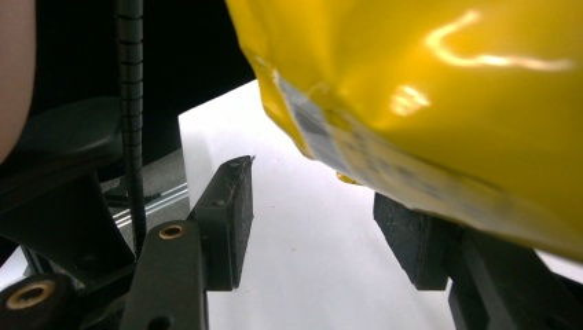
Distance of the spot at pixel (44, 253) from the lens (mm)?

280 mm

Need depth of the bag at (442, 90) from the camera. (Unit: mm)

39 mm

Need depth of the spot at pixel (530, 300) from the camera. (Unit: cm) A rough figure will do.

5 cm

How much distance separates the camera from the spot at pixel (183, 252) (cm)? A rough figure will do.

6 cm

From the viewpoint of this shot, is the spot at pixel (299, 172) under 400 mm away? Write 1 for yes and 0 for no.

1

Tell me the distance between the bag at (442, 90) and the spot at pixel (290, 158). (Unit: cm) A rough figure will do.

23 cm

